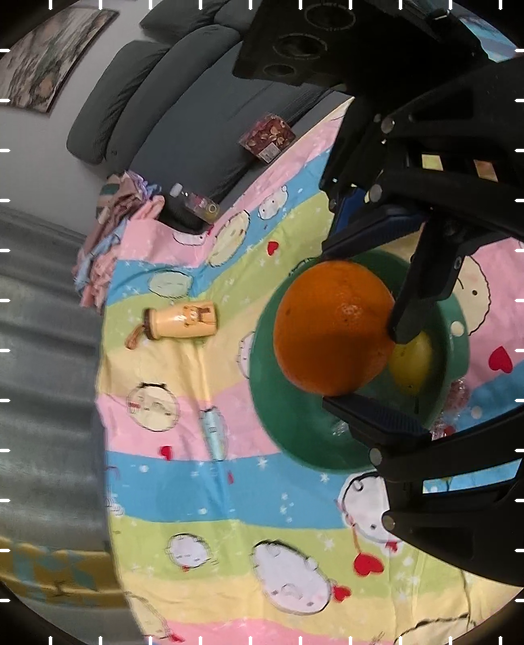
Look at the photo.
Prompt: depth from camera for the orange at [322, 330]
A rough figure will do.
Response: It's 4 inches away.

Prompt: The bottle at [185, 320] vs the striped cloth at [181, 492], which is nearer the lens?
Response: The striped cloth, by the look of it.

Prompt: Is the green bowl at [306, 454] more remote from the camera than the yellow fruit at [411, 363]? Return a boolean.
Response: True

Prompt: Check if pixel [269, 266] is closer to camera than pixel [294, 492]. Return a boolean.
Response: False

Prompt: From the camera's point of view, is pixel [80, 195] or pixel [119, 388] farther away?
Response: It's pixel [80, 195].

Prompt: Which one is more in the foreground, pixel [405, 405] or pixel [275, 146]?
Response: I'd say pixel [405, 405].

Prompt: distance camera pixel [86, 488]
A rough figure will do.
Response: 19 inches from the camera.

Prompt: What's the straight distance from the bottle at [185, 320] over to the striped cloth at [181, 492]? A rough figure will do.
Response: Somewhere around 12 inches.

